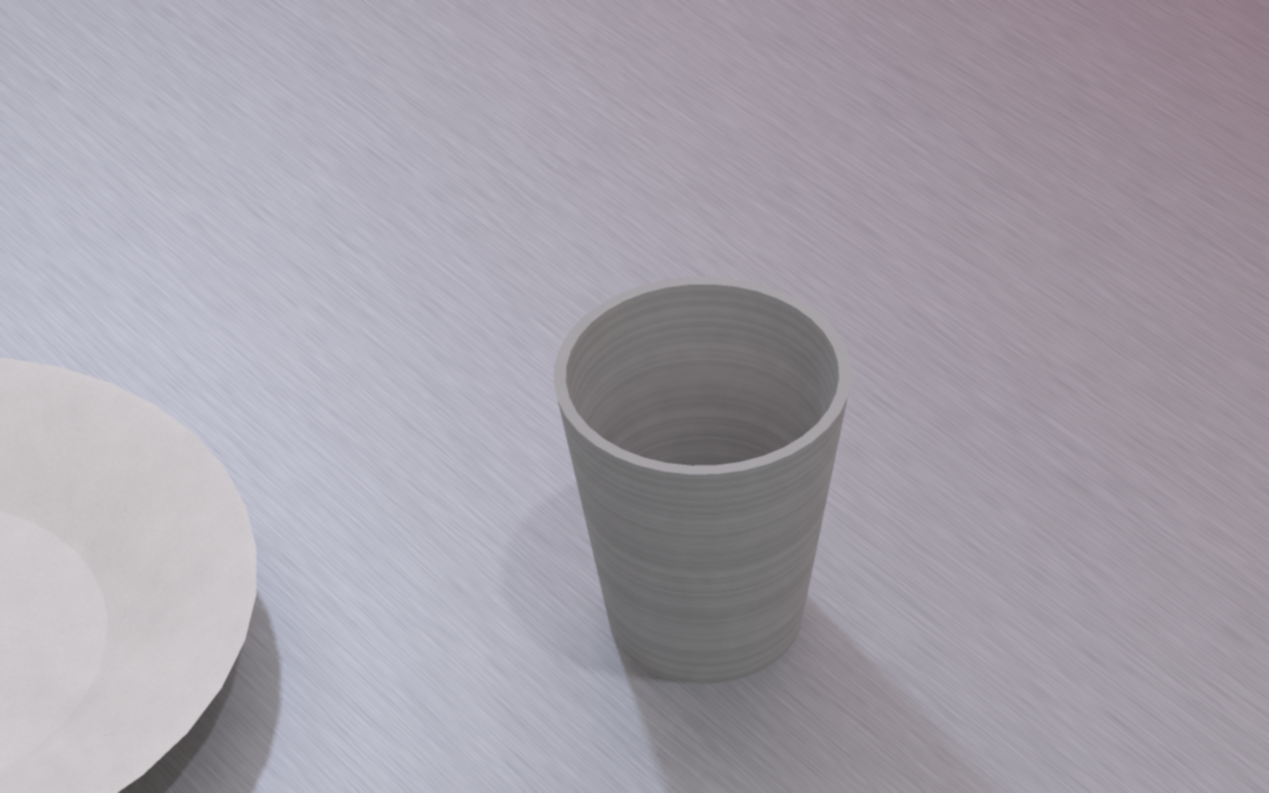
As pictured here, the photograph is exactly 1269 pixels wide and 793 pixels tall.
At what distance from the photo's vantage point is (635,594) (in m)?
0.81

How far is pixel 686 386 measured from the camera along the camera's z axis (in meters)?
0.84

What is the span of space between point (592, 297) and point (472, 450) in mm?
73

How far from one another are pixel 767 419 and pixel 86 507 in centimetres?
18.9

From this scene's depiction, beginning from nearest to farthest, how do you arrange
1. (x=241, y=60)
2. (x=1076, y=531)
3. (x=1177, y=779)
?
1. (x=1177, y=779)
2. (x=1076, y=531)
3. (x=241, y=60)

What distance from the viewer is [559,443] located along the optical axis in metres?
0.90

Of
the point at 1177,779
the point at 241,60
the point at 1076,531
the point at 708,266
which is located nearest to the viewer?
the point at 1177,779

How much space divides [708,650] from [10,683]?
0.18m

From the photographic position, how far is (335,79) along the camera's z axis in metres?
1.03

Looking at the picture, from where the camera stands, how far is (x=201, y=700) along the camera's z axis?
0.80 metres

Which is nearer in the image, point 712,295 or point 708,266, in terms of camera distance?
point 712,295

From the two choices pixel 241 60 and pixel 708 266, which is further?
pixel 241 60

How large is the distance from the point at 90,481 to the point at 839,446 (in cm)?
20.6

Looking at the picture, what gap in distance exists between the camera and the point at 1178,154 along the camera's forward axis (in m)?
0.99

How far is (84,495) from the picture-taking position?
0.88 meters

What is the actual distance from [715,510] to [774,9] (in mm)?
317

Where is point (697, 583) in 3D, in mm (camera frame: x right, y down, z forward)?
(16, 46, 801)

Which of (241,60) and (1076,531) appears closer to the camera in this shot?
(1076,531)

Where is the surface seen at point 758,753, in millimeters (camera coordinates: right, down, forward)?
(31, 90, 815)

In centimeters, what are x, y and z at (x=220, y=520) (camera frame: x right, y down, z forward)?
(-10.9, 3.3, 85.4)

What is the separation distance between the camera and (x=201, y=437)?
0.91m

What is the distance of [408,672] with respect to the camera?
839 millimetres

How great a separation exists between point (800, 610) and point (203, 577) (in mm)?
156
